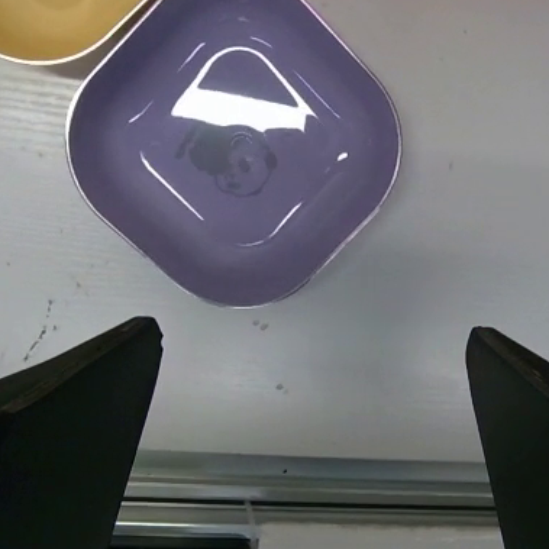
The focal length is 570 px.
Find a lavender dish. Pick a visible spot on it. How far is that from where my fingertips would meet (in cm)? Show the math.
Where the fingertips would meet: pixel (309, 334), depth ≈ 14.9 cm
Lavender dish: pixel (235, 135), depth ≈ 30.6 cm
Forward = object depth - fingertip depth = 30.6 - 14.9 = 15.7 cm
Right of the fingertips ≈ -4.7 cm
Down from the fingertips ≈ -8.9 cm
Total distance = sqrt(forward^2 + right^2 + down^2) = sqrt(15.7^2 + (-4.7)^2 + (-8.9)^2) = 18.6 cm
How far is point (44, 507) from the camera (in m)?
0.092
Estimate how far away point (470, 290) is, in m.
0.340
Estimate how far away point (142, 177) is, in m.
0.302
